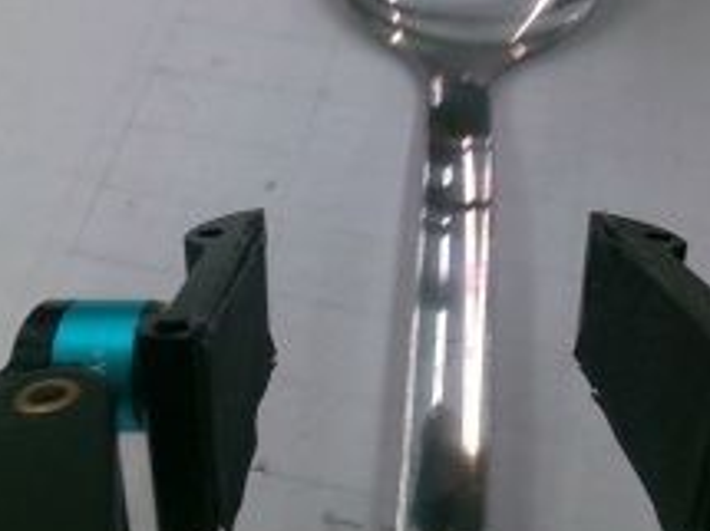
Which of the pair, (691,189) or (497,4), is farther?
(497,4)

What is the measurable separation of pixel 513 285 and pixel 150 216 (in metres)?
0.089

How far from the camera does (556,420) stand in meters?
0.152

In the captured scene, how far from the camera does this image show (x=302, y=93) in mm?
192

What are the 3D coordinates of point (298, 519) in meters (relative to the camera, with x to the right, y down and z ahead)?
(-0.011, 0.050, 0.143)

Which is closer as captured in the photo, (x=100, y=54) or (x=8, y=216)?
(x=8, y=216)

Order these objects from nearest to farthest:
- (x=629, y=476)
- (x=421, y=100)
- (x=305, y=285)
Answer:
1. (x=629, y=476)
2. (x=305, y=285)
3. (x=421, y=100)

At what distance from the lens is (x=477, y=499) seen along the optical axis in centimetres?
14.5

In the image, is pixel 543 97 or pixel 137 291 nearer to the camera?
pixel 137 291

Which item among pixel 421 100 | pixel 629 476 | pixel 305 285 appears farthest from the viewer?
pixel 421 100

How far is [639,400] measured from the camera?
89 mm

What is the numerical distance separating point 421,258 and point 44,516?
12.4 cm

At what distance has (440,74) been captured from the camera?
0.633ft

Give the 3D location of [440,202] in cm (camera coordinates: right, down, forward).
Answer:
(2.1, -1.6, 17.6)

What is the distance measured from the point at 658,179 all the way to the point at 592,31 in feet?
0.170

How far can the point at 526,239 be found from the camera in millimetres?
172

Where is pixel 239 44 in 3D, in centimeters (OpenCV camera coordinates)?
(-3.3, -6.3, 20.1)

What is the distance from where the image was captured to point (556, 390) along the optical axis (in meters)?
0.155

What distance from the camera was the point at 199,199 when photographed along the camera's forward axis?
17.7 centimetres

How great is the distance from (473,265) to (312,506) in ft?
0.212

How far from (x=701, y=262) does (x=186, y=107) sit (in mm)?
136

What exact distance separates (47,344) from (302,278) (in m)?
0.092

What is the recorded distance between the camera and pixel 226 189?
0.586 feet
